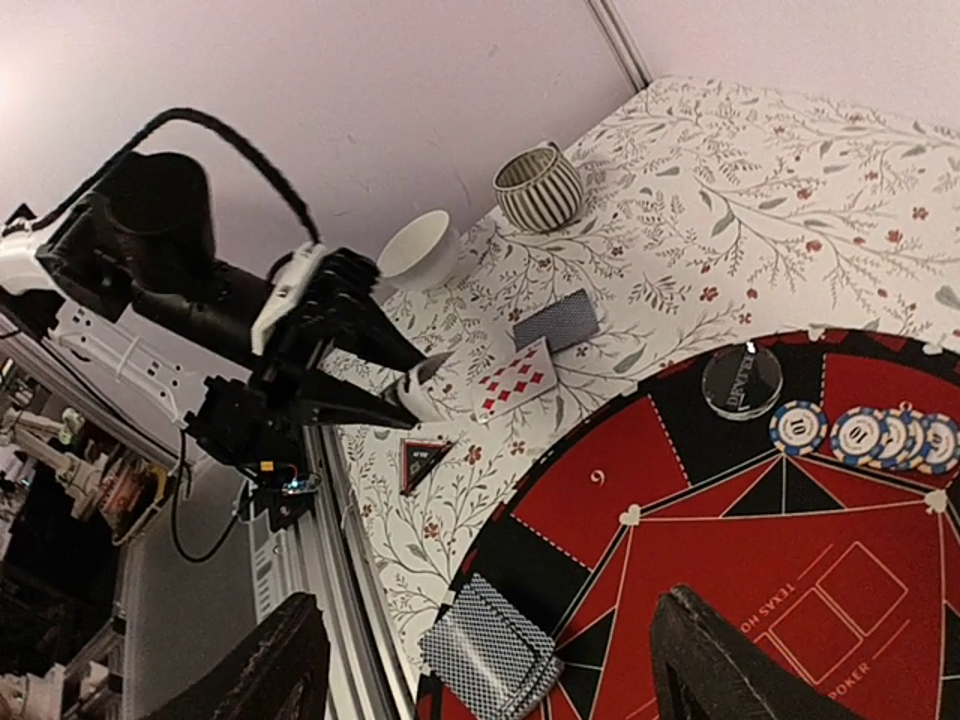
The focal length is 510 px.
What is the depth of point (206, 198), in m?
0.224
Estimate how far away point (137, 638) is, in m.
0.583
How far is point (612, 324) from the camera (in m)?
0.449
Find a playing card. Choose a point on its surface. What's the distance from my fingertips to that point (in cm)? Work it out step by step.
Where the fingertips would meet: pixel (489, 618), depth ≈ 9.3 cm
Playing card: pixel (528, 374), depth ≈ 46.2 cm
Ahead = object depth − fingertip depth = 46.2 − 9.3 = 36.9 cm
Right of the fingertips ≈ 4.0 cm
Down from the fingertips ≈ -3.7 cm
Total distance = √(ahead² + right² + down²) = √(36.9² + 4.0² + (-3.7)²) = 37.3 cm
